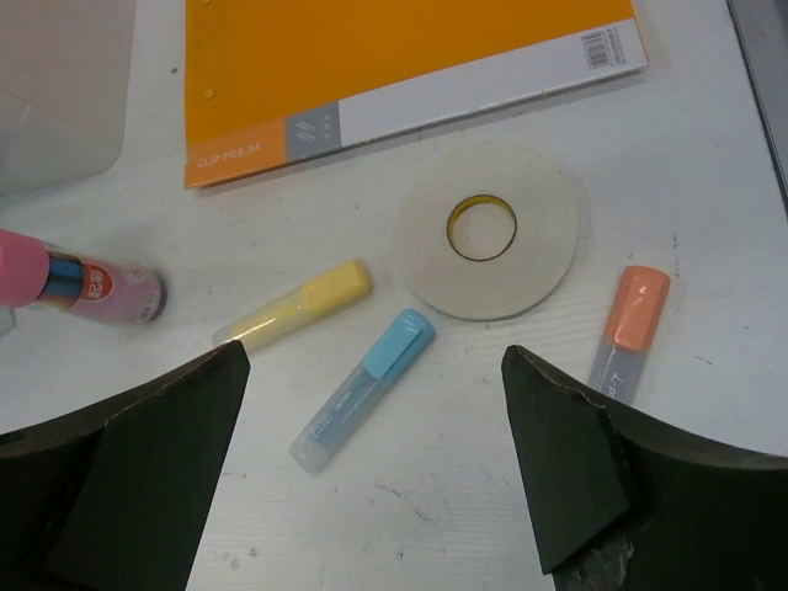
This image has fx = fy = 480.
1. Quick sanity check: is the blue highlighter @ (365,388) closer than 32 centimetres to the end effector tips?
Yes.
